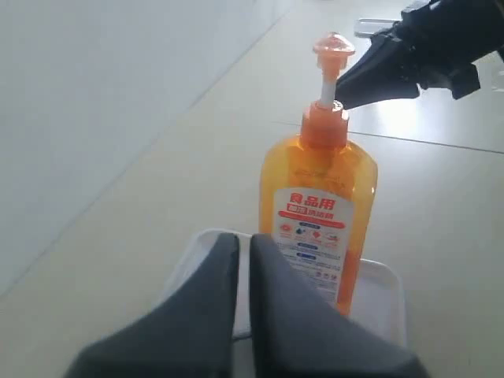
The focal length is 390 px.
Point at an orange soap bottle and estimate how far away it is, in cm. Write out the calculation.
Pixel: (319, 177)
Edges: (265, 158), (376, 181)
Size in pixels = √((376 − 265)² + (181 − 158)²) = 113 px
Real size ≈ 8.9 cm
Distance = focal length × real size ÷ size in pixels = 390 × 8.9 ÷ 113 = 30.7 cm
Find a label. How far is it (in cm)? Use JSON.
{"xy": [312, 222], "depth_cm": 30.7}
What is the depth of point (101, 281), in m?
0.47
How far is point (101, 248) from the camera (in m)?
0.52
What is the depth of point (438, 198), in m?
0.57
